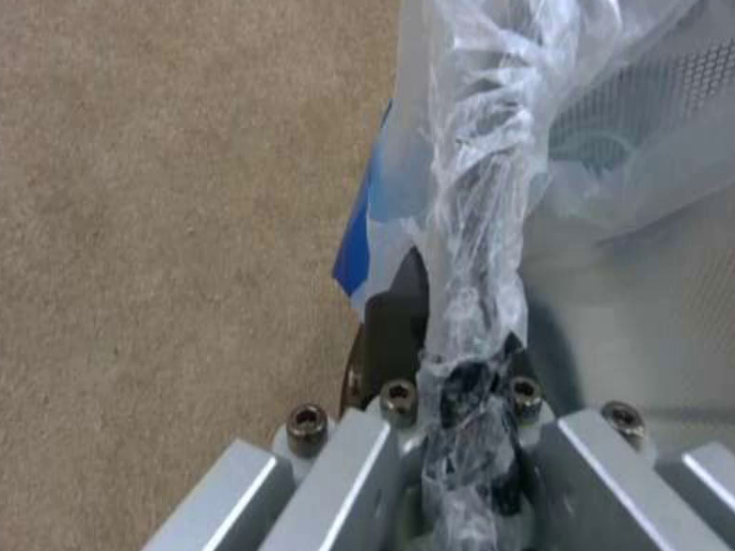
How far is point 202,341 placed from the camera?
402 mm

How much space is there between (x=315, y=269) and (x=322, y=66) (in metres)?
0.192

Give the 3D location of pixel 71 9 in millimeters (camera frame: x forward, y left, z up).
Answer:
(450, 284, 191)

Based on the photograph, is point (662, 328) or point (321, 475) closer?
point (321, 475)

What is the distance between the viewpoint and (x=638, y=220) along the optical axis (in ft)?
0.707

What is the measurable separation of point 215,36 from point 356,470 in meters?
0.495

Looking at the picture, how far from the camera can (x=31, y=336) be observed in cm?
36.2

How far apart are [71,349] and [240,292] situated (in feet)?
0.442

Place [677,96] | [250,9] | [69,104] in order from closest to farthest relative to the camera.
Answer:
1. [677,96]
2. [69,104]
3. [250,9]

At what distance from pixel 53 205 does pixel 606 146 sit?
1.378 feet

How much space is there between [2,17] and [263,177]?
9.83 inches

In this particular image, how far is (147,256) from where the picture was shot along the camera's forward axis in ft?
1.338

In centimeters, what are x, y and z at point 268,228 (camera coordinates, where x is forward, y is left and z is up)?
(45.3, 9.6, 3.4)

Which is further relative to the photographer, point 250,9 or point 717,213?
point 250,9

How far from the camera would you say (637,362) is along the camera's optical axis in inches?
9.34

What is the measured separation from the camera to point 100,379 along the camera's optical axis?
0.368 meters

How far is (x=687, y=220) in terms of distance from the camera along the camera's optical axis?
0.668 ft

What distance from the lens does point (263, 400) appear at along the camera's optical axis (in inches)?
15.94

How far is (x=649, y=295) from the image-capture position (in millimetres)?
227

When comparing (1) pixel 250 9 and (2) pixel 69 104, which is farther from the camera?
(1) pixel 250 9

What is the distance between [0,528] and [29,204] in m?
0.190

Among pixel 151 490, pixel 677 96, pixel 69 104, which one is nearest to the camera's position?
pixel 677 96

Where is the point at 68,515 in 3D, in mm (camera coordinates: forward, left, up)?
(336, 218, -132)
